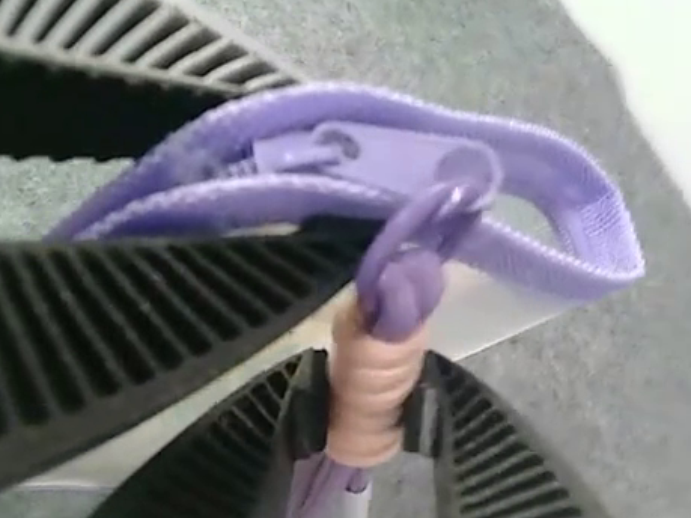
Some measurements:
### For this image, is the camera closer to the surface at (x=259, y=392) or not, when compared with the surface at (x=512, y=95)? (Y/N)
Y

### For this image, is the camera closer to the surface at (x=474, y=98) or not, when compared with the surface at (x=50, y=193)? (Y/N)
N

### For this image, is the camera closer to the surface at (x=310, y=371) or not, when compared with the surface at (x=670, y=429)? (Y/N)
Y

